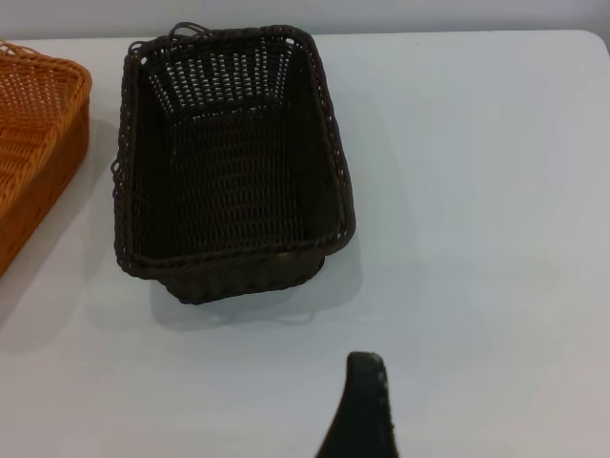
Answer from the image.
quick q: the spot at pixel [199, 415] farther from cam than the spot at pixel [222, 229]? Write 1 for yes and 0 for no. 0
Let me know the depth of the spot at pixel [558, 293]. (Unit: m) Roughly 0.512m from the viewpoint.
What is the depth value of the spot at pixel [441, 228], in m? 0.556m from the camera.
How far into the scene is the spot at pixel [409, 277], counting from the camera, in m? Approximately 0.530m.
What's the 3D distance the spot at pixel [222, 229] to the spot at pixel [199, 415], in m? I get 0.174m.
What's the depth of the spot at pixel [195, 41] in this frame, in m? The depth is 0.584m.
